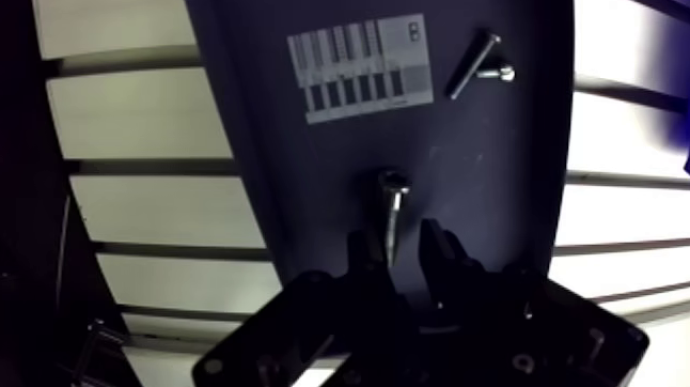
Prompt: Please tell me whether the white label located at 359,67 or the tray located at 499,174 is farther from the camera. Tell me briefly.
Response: The tray is further.

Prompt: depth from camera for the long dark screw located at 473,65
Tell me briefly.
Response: 145 mm or so.

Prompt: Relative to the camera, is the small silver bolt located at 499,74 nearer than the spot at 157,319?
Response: yes

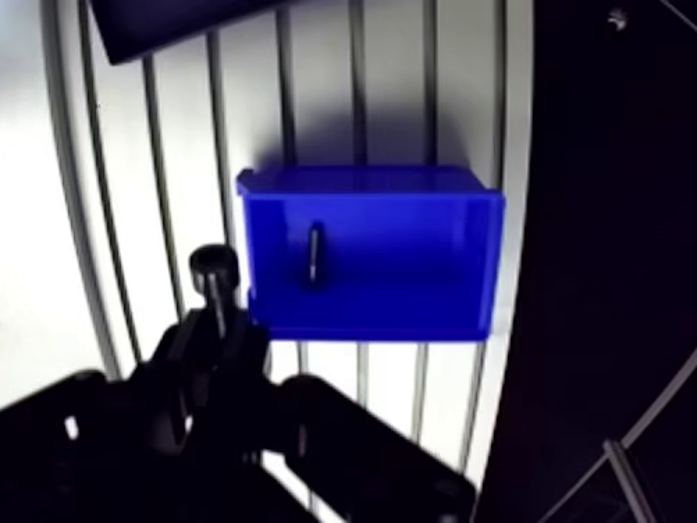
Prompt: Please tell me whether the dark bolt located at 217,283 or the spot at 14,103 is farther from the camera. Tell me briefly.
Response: The spot at 14,103 is further.

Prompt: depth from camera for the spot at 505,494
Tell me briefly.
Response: 1816 mm or so.

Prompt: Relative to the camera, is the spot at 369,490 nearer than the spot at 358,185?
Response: yes

